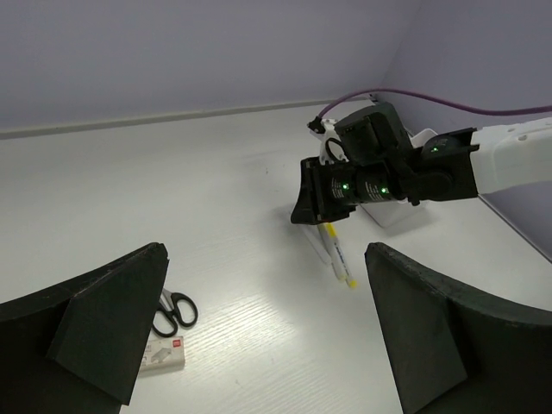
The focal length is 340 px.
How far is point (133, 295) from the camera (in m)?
0.118
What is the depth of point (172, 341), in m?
0.394
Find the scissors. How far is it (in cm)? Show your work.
Position in the image: (171, 312)
Edges: (170, 336), (182, 294)
Apparent span = √((182 − 170)² + (336 − 294)²) = 44 px
Physical span ≈ 5.5 cm
Depth = focal length × physical span ÷ apparent span = 340 × 5.5 ÷ 44 = 42.5 cm
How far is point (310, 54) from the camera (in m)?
0.801
